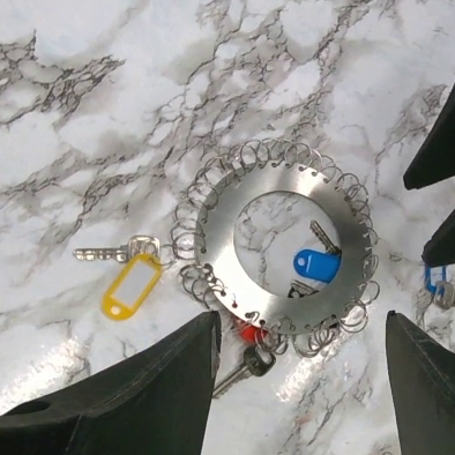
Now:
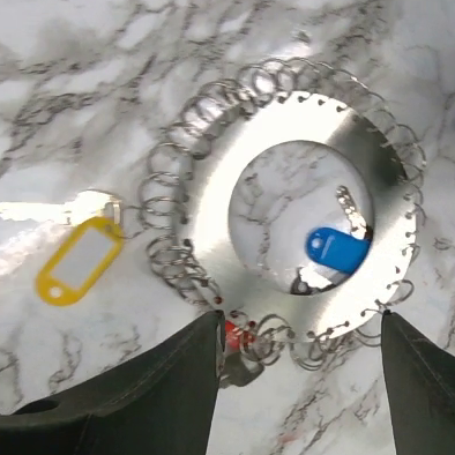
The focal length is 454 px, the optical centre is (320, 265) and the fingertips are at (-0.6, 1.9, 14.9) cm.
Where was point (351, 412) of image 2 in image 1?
[351, 395]
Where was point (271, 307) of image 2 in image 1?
[275, 309]
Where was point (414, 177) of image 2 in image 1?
[361, 208]
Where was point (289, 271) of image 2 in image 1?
[283, 284]
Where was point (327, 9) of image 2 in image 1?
[283, 109]
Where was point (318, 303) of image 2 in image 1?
[309, 303]
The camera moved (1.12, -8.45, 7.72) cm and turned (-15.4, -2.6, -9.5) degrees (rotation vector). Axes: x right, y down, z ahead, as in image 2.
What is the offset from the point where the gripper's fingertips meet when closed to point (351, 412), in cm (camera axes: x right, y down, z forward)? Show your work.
Same point in image 1: (351, 395)
Lens distortion: small
Corrected for the turn = (351, 395) rotated by (15.4, 2.6, 9.5) degrees = (359, 275)
Shift in y = 275 - 412 = -137 px
Pixels from centre = 275 - 265 = 10 px
Depth = (focal length · move down - pixels from centre · move ahead) / shift = (454 · (-8.45) - 10 · 7.72) / (-137) = (-3836.3 - 77.2) / (-137) = -3913.5 / (-137) = 28.6 cm
Right of the camera = (x - centre x) · depth / focal length = (351 - 320) · 28.6 / 454 = 2.0 cm
Down from the camera = (y - centre y) · depth / focal length = (412 - 265) · 28.6 / 454 = 9.3 cm
From the fingertips = (right, down, depth) - fingertips = (2.0, 9.3, 28.6) - (-0.6, 1.9, 14.9) = (2.6, 7.4, 13.7) cm
Between the fingers? no
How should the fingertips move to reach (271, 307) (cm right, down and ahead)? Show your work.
Same point in image 1: (275, 309)
Lens distortion: small
Corrected for the turn = (275, 309) rotated by (15.4, 2.6, 9.5) degrees = (299, 180)
Shift in y = 180 - 307 = -127 px
Pixels from centre = 180 - 265 = -85 px
Depth = (focal length · move down - pixels from centre · move ahead) / shift = (454 · (-8.45) - (-85) · 7.72) / (-127) = (-3836.3 - (-656.2)) / (-127) = -3180.1 / (-127) = 25.0 cm
Right of the camera = (x - centre x) · depth / focal length = (271 - 320) · 25.0 / 454 = -2.7 cm
Down from the camera = (y - centre y) · depth / focal length = (307 - 265) · 25.0 / 454 = 2.3 cm
From the fingertips = (right, down, depth) - fingertips = (-2.7, 2.3, 25.0) - (-0.6, 1.9, 14.9) = (-2.1, 0.4, 10.1) cm
Between the fingers? no
